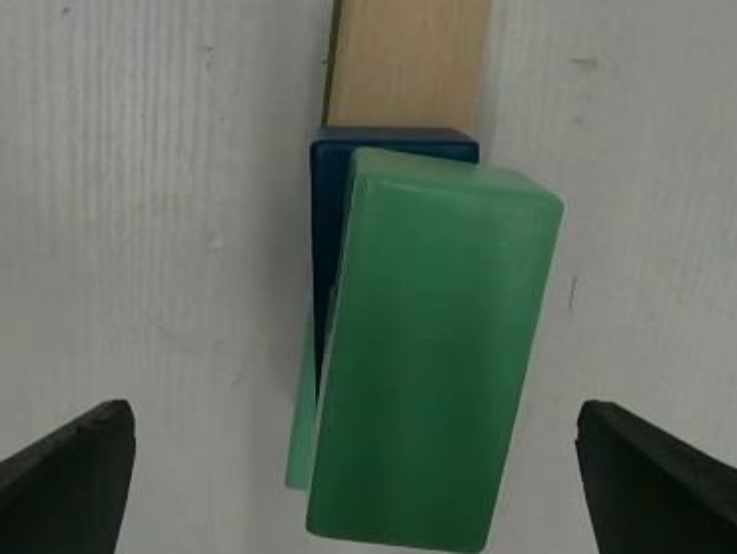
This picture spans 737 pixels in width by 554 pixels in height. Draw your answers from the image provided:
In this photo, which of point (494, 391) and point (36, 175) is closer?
point (494, 391)

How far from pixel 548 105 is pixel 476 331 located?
11.1cm

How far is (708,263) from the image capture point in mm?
217

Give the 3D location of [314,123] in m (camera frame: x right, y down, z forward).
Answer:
(-0.014, -0.039, 0.203)

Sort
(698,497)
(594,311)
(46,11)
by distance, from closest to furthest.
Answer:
(698,497), (46,11), (594,311)

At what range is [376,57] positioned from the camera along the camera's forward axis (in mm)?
159

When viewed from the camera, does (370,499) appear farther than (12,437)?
No

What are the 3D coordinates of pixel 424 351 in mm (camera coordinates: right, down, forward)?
(8, 11, 113)

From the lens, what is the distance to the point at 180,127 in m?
0.203

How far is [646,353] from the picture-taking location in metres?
0.224

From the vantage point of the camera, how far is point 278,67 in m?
0.200

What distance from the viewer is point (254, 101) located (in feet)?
0.661

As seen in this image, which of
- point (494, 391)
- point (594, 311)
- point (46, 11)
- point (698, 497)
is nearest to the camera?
point (698, 497)

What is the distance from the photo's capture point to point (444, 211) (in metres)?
0.108

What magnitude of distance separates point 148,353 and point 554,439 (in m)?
0.119

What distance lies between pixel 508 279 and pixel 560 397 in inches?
4.97

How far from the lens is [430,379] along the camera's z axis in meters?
0.114

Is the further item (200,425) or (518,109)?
(200,425)

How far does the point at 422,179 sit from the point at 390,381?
0.096 ft

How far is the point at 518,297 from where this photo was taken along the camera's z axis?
111 millimetres

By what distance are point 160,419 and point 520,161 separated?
123 millimetres

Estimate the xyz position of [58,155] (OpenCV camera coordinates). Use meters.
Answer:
(-0.080, -0.031, 0.203)
